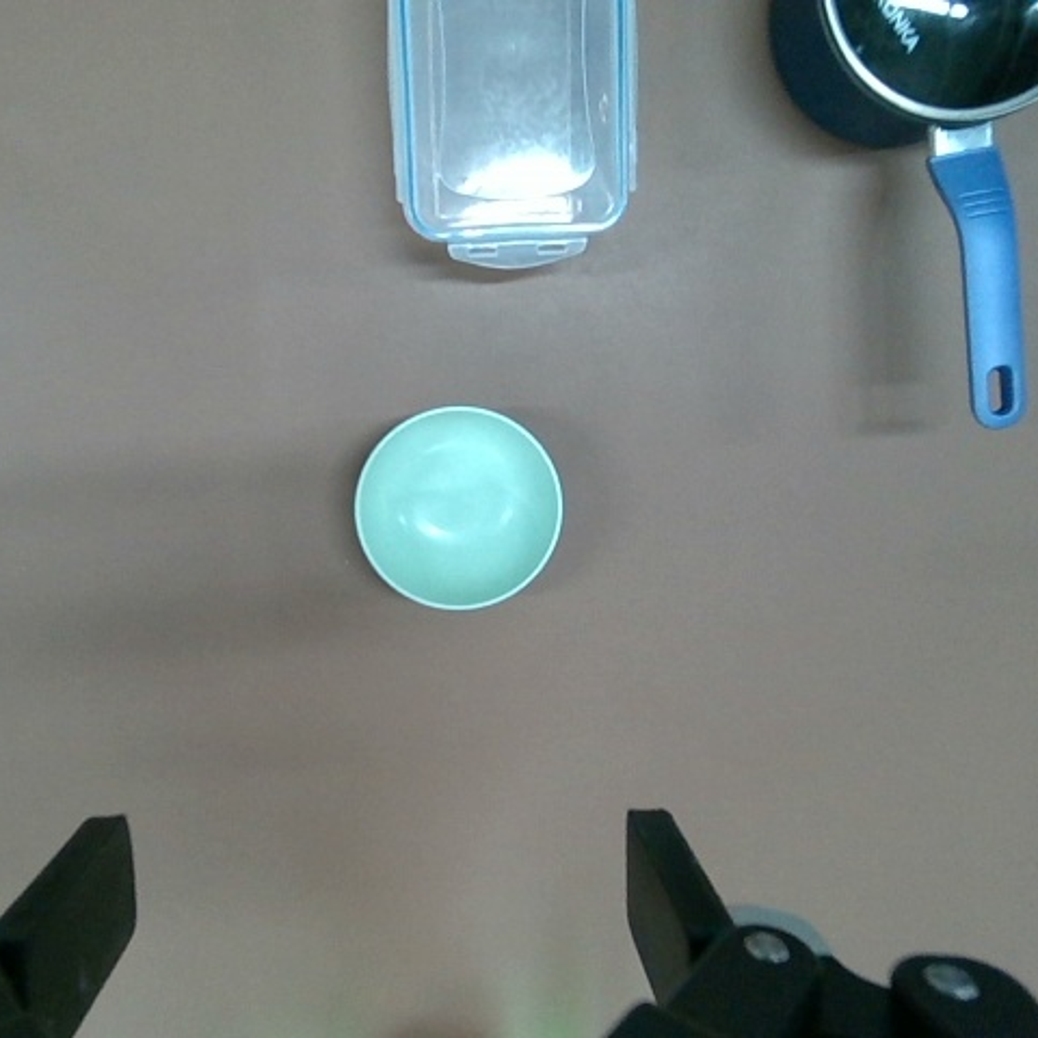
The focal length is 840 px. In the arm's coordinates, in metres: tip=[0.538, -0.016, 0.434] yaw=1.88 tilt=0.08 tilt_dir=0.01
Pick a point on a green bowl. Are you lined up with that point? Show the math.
Green bowl: at (457, 502)
Going straight down, the gripper lands at: (427, 493)
Gap right in the image ~ 0.020 m
Gap up in the image ~ -0.006 m
Image right, in the arm's axes = (cos(yaw), sin(yaw)) = (cos(1.88), sin(1.88)) = (-0.304, 0.953)
Image up, in the arm's axes = (-sin(yaw), cos(yaw)) = (-0.953, -0.304)
Move = gap right * image right + gap up * image up = 0.020 * (-0.304, 0.953) + (-0.006) * (-0.953, -0.304) = (0.000, 0.021) m
Goal = tip + move = (0.538, -0.016) + (0.000, 0.021) = (0.538, 0.005) m
Length of the move = sqrt(0.000**2 + 0.021**2) = 0.021 m
Lined up (within 0.02 m)? 0.021 >= 0.02, so no
